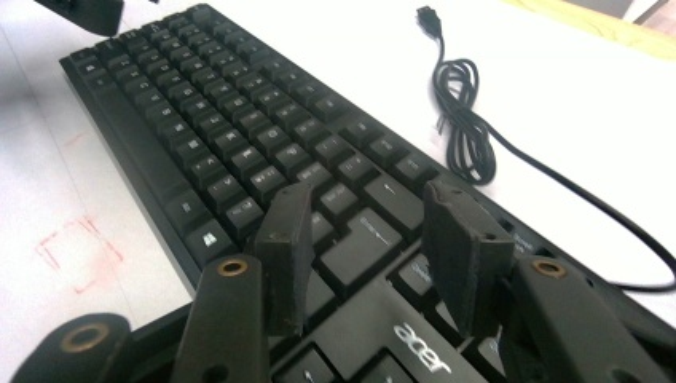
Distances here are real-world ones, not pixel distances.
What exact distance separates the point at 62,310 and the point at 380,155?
0.16 m

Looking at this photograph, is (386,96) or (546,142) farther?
(386,96)

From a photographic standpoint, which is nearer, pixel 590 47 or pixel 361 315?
pixel 361 315

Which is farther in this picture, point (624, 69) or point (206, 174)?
point (624, 69)

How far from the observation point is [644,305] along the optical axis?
0.15m

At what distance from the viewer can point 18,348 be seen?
144 millimetres

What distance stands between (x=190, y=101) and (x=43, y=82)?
0.15 meters

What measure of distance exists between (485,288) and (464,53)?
0.836 ft

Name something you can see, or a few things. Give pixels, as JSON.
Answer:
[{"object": "cable", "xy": [512, 152]}]

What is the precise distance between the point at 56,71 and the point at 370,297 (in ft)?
1.02

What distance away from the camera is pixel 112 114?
0.21m

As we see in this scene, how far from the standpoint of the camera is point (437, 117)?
23.1cm

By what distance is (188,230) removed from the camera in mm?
159

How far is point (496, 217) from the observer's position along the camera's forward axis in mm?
151

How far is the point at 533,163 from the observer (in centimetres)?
15.4

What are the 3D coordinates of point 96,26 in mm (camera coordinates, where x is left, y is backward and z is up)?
(123, -176, 85)

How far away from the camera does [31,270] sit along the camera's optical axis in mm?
168

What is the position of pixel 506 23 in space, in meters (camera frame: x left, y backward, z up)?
(-0.153, -0.311, 0.153)
